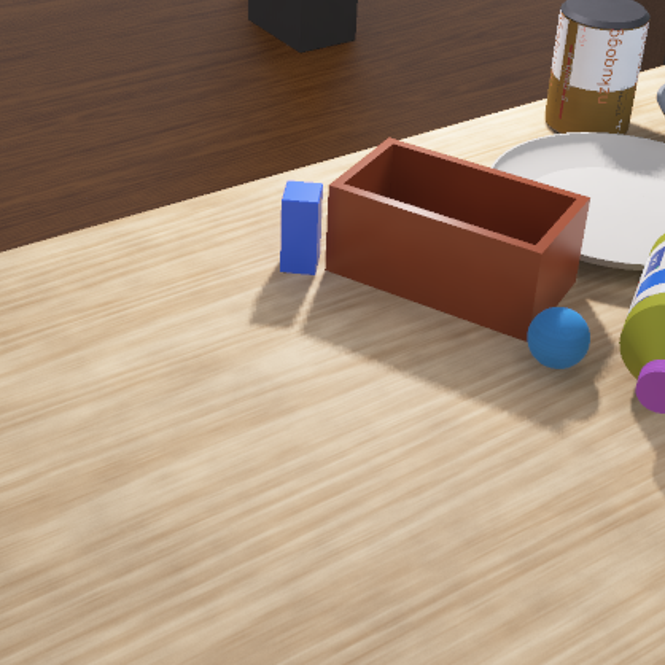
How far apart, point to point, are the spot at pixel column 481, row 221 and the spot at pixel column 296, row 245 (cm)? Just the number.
13.6
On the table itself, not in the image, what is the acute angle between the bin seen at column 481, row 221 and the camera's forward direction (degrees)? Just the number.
61
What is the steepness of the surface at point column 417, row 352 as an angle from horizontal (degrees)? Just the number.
0
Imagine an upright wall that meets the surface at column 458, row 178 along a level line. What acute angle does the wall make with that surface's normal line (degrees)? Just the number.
90
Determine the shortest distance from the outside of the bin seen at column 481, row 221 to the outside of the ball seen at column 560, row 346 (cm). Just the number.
0.6
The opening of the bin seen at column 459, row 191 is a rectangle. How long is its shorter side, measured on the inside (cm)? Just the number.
7.3
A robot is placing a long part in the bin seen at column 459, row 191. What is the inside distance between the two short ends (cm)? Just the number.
14.2
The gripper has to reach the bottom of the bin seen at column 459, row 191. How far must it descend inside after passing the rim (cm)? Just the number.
6.2
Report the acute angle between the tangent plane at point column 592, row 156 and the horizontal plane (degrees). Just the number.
28
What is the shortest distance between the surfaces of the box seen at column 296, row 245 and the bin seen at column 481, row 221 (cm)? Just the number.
0.6
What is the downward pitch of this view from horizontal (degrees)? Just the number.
36
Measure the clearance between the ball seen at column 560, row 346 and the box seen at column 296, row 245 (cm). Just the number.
16.2
